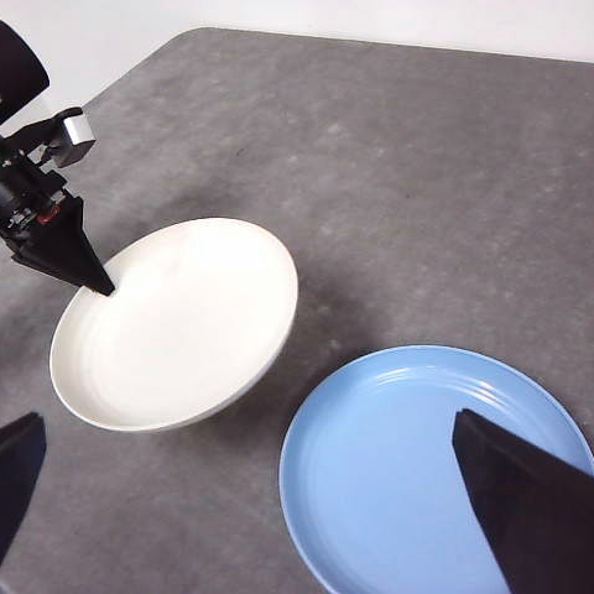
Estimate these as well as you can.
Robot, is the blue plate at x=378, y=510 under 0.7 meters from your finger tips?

yes

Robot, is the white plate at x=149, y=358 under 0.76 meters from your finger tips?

yes

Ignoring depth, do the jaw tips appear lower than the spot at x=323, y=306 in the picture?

yes

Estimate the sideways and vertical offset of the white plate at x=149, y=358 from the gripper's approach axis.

left by 0.075 meters and down by 0.124 meters

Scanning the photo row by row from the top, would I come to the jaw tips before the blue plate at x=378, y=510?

yes

